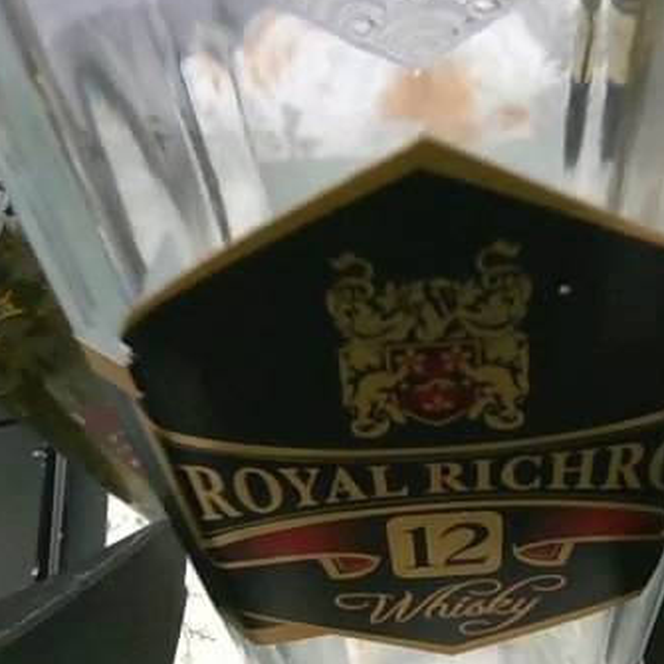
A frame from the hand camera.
Along the direction of approach, how far does the bottle at [2, 328] lie ahead of the tips?
Answer: Looks like 13 cm.
How far apart sideways are the gripper tips and the bottle at [2, 328], and in what direction?
Answer: 14 cm left.
